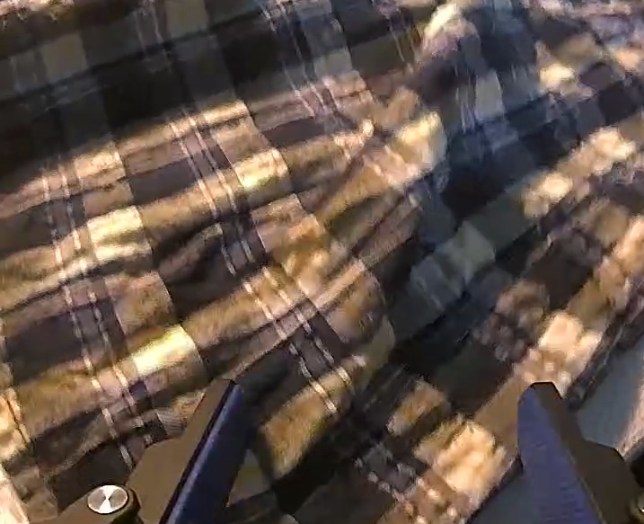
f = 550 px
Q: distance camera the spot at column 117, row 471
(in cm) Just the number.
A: 12.5
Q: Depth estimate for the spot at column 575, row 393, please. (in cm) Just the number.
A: 14.2
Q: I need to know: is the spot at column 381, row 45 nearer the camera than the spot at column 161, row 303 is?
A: nope
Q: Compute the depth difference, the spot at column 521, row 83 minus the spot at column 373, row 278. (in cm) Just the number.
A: 5.6
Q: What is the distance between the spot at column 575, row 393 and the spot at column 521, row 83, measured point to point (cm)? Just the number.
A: 12.4
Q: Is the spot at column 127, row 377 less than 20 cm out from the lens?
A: yep
